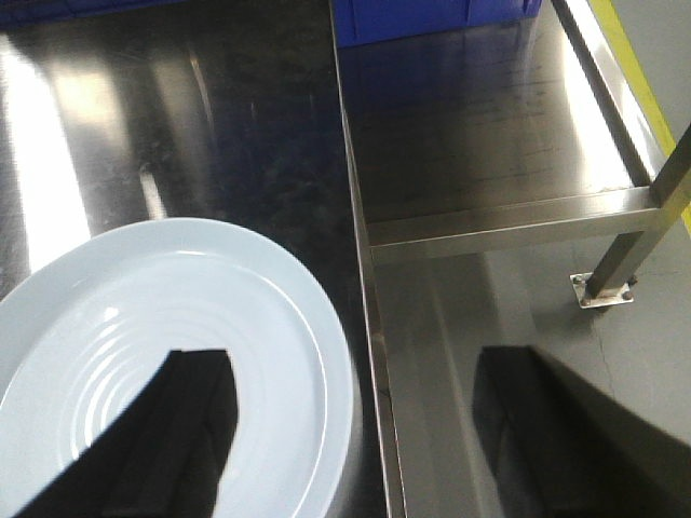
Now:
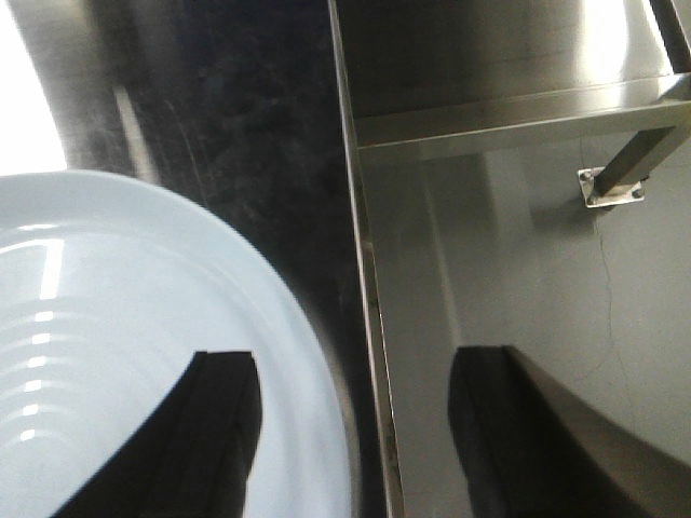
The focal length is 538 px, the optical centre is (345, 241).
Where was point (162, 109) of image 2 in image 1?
[238, 189]
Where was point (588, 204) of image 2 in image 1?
[582, 305]
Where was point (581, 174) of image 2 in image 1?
[573, 278]
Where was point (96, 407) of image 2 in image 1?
hidden
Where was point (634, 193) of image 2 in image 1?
[623, 295]
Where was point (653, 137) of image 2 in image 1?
[629, 241]
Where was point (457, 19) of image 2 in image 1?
[451, 146]
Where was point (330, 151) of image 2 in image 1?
[343, 212]
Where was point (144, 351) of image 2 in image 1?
[223, 330]
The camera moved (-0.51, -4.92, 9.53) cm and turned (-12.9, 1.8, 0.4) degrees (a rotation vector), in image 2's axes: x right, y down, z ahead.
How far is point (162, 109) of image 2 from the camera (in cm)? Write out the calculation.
In image 1: (238, 189)
Lens distortion: small
Without the rotation = (238, 189) rotated by (12.9, -1.8, -0.4) degrees = (214, 62)
Shift in x = 214 - 162 = 52 px
Pixels from centre = 214 - 345 = -131 px
Depth = (focal length * move right - pixels from centre * move ahead) / shift = (538 * (-0.51) - (-131) * 9.53) / 52 = (-274.38 - (-1248.43)) / 52 = 974.05 / 52 = 18.7 cm
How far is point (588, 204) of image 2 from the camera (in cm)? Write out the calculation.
In image 1: (582, 305)
Lens distortion: small
Without the rotation = (582, 305) rotated by (12.9, -1.8, -0.4) degrees = (562, 182)
Shift in x = 562 - 588 = -26 px
Pixels from centre = 562 - 345 = 217 px
Depth = (focal length * move right - pixels from centre * move ahead) / shift = (538 * (-0.51) - 217 * 9.53) / (-26) = (-274.38 - 2068.01) / (-26) = -2342.39 / (-26) = 90.1 cm
